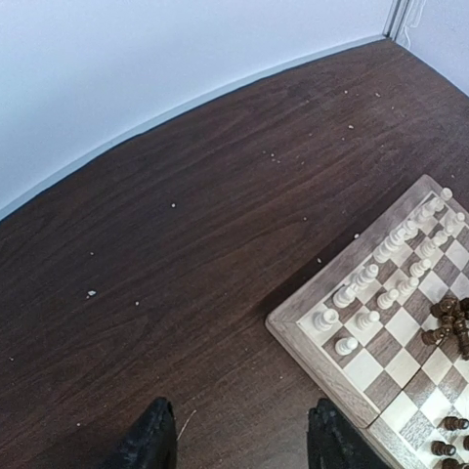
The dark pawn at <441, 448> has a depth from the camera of 23.2 centimetres.
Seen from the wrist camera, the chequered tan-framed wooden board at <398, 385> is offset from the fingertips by 14.9 centimetres right.
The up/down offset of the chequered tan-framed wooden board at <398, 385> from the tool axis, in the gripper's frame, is 14.7 centimetres down.
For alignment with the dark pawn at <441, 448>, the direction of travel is right.
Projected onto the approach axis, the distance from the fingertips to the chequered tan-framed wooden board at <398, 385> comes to 12.8 centimetres.
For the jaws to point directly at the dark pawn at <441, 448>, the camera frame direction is down.
